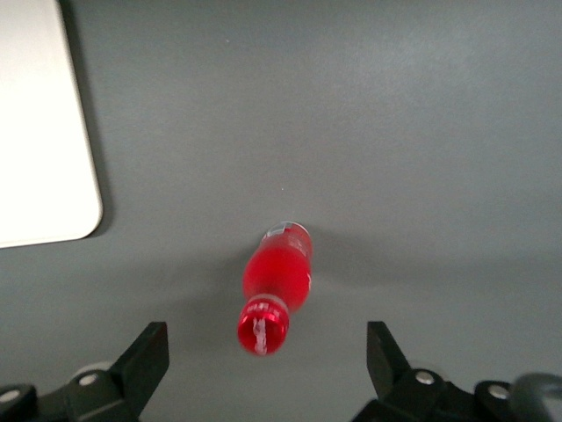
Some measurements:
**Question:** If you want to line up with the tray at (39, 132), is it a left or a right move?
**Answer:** My answer: left.

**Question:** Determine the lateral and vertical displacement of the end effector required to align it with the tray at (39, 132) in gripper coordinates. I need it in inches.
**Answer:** The gripper should go 10 in left and 4 in up.

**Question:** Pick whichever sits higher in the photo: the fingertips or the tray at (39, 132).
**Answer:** The tray at (39, 132) is higher in the photo.

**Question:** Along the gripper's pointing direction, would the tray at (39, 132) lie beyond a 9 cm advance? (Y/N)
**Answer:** Y.

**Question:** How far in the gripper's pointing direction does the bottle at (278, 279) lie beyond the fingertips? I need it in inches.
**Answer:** 3 in or so.

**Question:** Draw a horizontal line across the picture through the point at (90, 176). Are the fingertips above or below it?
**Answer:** In the picture, the fingertips are below the point at (90, 176).

